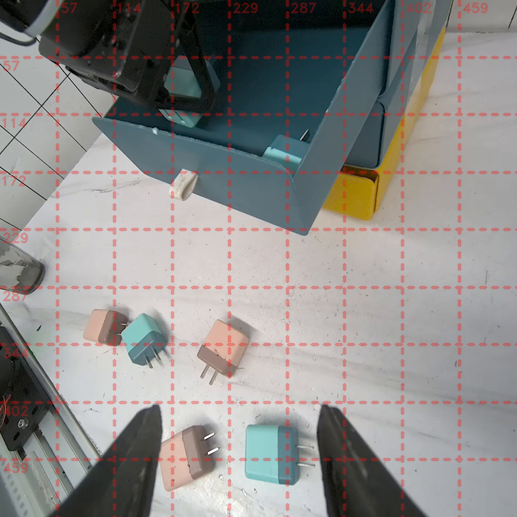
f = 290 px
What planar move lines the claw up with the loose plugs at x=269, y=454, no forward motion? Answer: Right 2.5 cm / down 17.3 cm
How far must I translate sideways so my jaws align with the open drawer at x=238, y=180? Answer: Left 0.2 cm
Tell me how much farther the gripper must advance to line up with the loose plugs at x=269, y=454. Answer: 9.6 cm
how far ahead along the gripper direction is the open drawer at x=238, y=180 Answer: 11.2 cm
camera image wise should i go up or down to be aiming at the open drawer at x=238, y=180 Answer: Up
